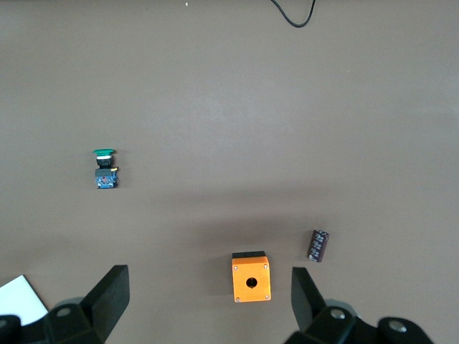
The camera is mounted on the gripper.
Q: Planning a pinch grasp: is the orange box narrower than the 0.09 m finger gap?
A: Yep.
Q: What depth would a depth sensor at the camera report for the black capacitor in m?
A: 0.581 m.
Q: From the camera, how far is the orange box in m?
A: 0.542 m.
